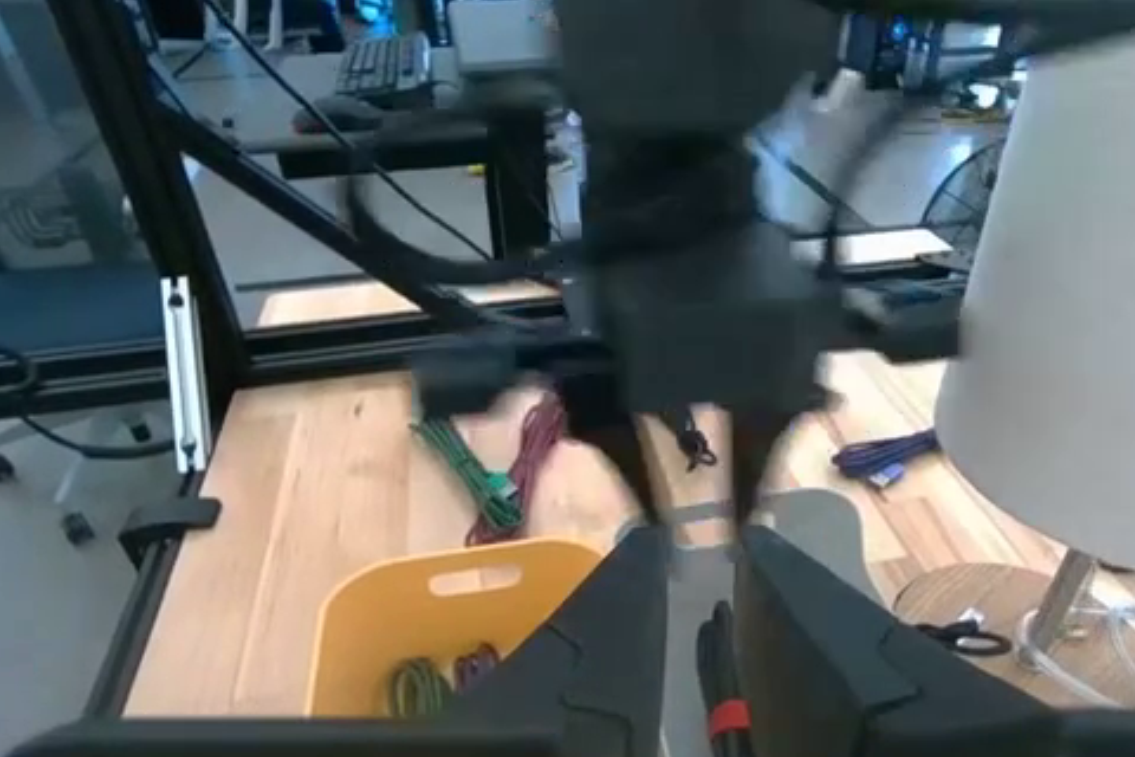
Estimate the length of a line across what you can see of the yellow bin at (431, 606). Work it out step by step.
True size ~ 14.0 cm
Opposite edges: (312, 672), (578, 544)
Apparent size = sqrt((578 - 312)**2 + (672 - 544)**2) = 295 px
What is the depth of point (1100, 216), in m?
0.224
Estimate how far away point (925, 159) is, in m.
3.504
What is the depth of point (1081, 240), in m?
0.232
